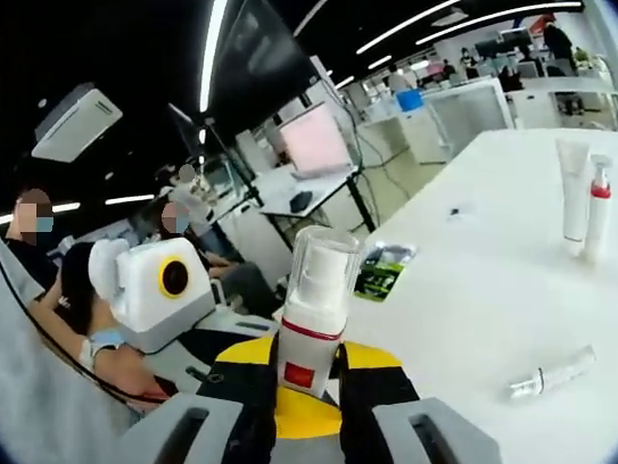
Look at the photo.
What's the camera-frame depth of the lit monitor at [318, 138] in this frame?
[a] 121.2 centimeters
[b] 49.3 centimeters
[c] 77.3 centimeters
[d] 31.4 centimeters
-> [c]
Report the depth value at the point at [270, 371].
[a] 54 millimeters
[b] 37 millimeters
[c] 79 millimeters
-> [c]
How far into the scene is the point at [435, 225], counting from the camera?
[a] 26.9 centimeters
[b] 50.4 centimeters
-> [b]
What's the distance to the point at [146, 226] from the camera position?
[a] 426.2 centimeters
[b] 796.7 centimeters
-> [a]
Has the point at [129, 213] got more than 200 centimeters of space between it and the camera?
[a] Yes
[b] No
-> [a]
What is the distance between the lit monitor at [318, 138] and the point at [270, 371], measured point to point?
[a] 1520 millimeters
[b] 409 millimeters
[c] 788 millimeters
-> [c]
